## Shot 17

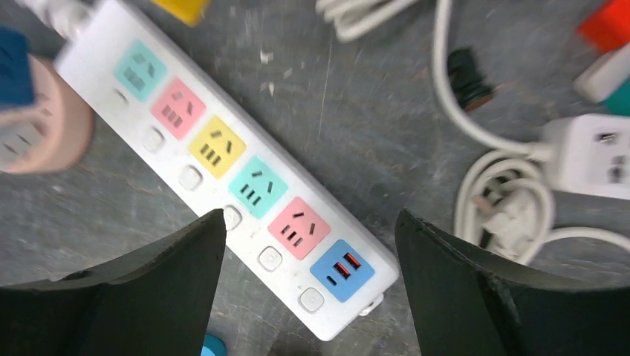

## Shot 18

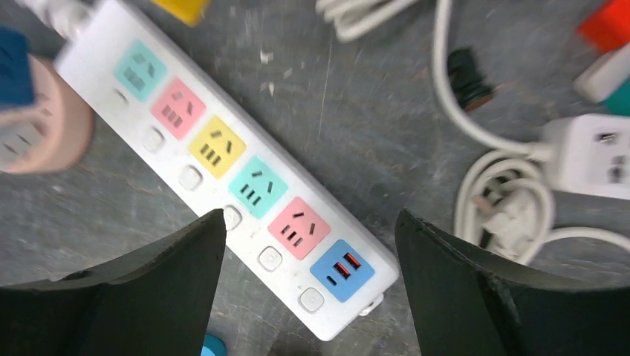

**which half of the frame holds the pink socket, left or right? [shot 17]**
Left.

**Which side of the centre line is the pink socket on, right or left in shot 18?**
Left.

